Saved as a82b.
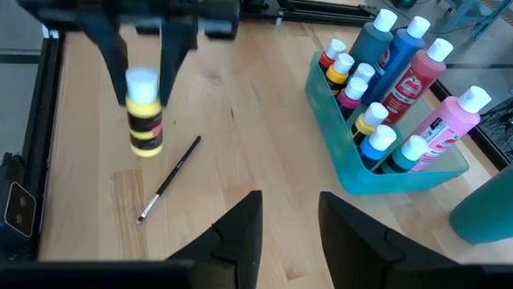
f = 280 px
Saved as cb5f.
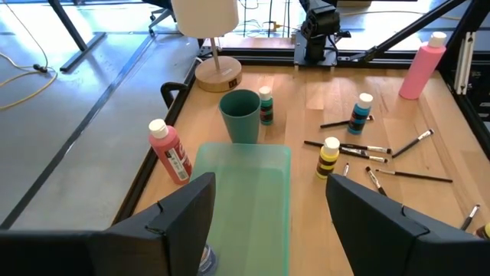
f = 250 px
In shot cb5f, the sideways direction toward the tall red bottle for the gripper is left.
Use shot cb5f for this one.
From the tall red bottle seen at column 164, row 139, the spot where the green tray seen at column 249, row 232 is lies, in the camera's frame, 0.148 m right, 0.171 m down and 0.023 m forward.
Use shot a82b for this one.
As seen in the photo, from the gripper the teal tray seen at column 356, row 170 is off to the right.
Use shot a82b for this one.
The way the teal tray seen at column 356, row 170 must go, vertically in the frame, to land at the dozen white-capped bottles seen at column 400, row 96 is up.
